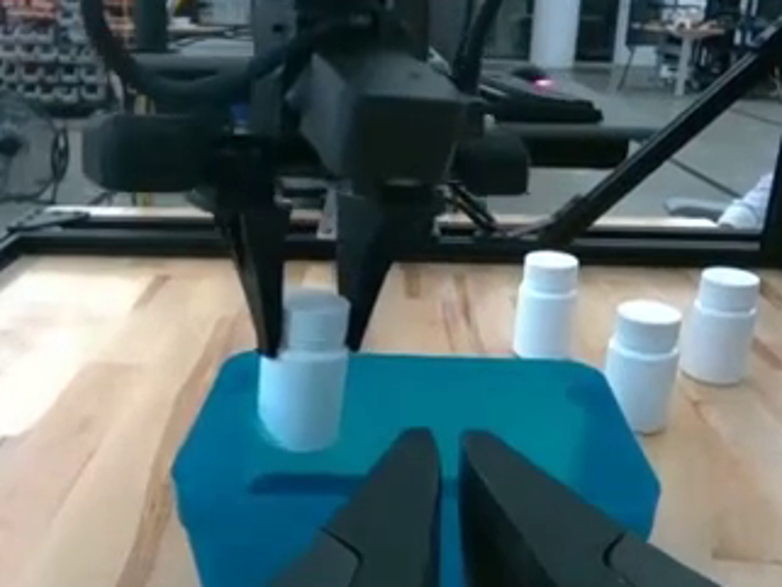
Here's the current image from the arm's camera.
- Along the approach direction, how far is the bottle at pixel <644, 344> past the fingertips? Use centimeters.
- 32.7 centimeters forward.
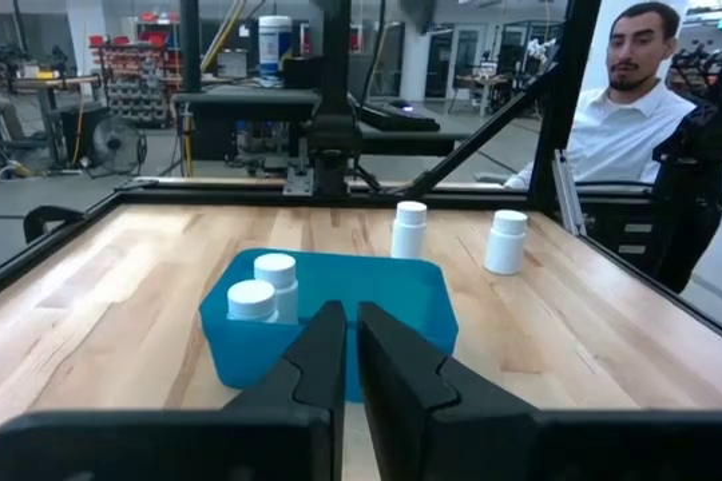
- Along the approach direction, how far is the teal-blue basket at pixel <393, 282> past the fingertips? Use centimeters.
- 28.2 centimeters forward.
